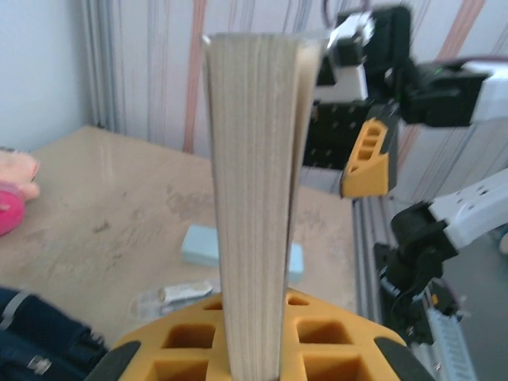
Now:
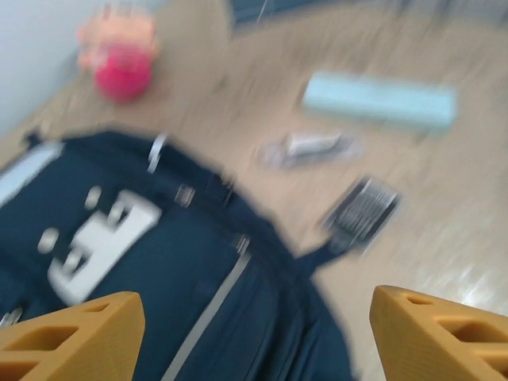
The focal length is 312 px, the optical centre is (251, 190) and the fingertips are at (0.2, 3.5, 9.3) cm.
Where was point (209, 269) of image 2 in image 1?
out of view
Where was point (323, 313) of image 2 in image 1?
out of view
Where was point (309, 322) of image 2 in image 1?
out of view
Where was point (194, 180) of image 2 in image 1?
[58, 337]
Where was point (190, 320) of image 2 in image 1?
out of view
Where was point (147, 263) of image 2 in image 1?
out of view
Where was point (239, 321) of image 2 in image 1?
out of view
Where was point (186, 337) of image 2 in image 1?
out of view
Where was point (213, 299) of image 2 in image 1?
out of view
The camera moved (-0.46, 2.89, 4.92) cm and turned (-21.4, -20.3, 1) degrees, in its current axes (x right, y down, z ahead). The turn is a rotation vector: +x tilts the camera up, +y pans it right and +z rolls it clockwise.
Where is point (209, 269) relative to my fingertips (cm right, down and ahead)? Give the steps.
Match in image 1: out of view, so can't triangulate
Depth by eye: about 27.2 cm
Right of the camera = (x - centre x) * depth / focal length = (209 - 251) * 27.2 / 312 = -3.7 cm
Down from the camera = (y - centre y) * depth / focal length = (269 - 190) * 27.2 / 312 = 6.9 cm
From the fingertips = (right, down, depth) - fingertips = (-3.7, 6.9, 27.2) - (0.2, 3.5, 9.3) = (-3.9, 3.4, 17.9) cm
Is that point where the fingertips would close? no
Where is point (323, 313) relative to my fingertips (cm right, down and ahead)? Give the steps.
Match in image 1: out of view, so can't triangulate
Depth by eye: about 25.9 cm
Right of the camera = (x - centre x) * depth / focal length = (323 - 251) * 25.9 / 312 = 6.0 cm
Down from the camera = (y - centre y) * depth / focal length = (313 - 190) * 25.9 / 312 = 10.2 cm
From the fingertips = (right, down, depth) - fingertips = (6.0, 10.2, 25.9) - (0.2, 3.5, 9.3) = (5.8, 6.7, 16.6) cm
Is that point where the fingertips would close? no
